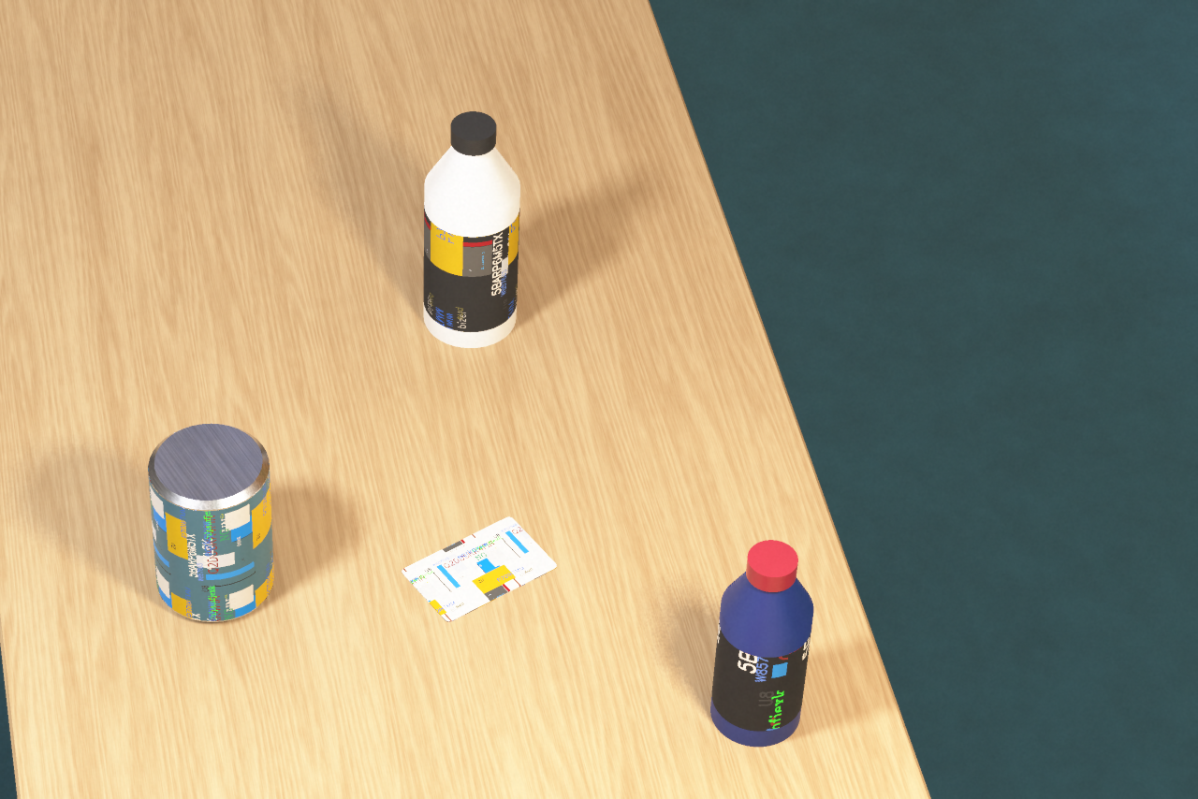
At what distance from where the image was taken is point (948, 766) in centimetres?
313.6

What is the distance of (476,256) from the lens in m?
2.232

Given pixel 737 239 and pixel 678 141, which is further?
pixel 737 239

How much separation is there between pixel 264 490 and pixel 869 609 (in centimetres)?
131.9

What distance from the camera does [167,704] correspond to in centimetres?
205.4

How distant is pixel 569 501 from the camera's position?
2.191m

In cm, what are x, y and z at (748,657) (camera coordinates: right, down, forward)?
(8.9, 15.3, 199.4)

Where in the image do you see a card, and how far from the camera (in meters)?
[478,569], 2.144 meters

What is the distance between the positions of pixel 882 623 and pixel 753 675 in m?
1.271

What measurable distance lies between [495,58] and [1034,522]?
3.492 ft

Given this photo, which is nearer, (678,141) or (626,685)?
(626,685)

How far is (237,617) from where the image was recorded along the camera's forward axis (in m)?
2.101

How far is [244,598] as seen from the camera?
6.866 ft

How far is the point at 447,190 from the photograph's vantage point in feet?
7.241

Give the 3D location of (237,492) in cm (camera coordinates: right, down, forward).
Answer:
(-21.9, 5.6, 203.3)

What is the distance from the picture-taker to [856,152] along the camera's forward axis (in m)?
3.765

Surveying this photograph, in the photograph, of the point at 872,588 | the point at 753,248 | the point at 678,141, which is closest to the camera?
the point at 678,141

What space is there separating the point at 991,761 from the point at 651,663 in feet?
3.658
